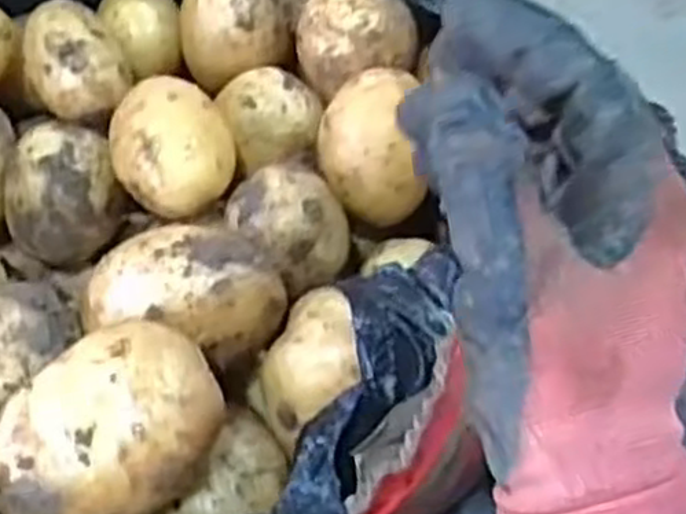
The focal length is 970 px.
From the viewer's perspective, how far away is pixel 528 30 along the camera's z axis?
0.986ft

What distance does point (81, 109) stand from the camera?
0.488 m

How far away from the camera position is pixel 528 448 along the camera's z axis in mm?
280

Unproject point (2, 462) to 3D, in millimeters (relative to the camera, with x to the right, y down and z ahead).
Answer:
(-132, 79, 355)

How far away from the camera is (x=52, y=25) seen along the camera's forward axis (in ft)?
1.620

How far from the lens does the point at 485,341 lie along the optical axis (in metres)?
0.274

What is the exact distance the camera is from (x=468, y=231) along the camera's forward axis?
0.275 m

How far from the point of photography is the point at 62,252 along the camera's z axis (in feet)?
1.610

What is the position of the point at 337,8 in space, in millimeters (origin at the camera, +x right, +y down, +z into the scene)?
(-7, -120, 482)

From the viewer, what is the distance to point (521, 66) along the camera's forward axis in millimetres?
305

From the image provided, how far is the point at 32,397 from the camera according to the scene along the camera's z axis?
1.179ft

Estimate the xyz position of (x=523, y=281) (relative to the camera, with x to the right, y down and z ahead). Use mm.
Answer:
(45, 7, 267)
